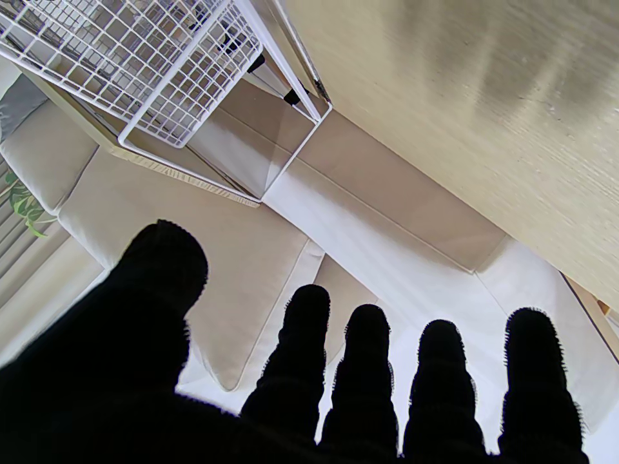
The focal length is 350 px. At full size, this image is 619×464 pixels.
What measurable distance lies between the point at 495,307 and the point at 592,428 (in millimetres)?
185

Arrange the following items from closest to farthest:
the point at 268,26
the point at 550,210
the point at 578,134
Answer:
the point at 578,134 < the point at 550,210 < the point at 268,26

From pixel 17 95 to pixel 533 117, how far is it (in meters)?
0.833

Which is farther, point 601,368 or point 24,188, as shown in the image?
point 24,188

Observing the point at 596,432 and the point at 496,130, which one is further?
the point at 596,432

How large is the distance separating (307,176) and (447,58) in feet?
1.032

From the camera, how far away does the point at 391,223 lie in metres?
0.455

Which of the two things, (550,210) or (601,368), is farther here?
(601,368)

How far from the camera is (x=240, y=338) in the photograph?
49.1cm

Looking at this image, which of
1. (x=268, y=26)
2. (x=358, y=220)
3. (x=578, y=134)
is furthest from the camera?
(x=358, y=220)

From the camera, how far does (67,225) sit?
0.530 metres

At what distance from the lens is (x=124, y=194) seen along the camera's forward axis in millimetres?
541

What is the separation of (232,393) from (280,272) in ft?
0.580

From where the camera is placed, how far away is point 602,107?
13.7cm

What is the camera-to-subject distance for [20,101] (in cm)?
65.0

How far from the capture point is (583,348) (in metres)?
0.418

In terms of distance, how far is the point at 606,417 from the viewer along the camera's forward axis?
1.332 feet

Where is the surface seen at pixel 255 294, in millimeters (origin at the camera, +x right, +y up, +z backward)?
(-75, -87, -500)

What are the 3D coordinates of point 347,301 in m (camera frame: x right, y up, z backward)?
(0.054, -0.098, -0.494)

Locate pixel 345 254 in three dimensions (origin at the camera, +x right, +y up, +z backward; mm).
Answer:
(50, -30, -472)

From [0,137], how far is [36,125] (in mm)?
69

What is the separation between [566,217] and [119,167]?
57.2 cm

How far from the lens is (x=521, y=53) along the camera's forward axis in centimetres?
14.5
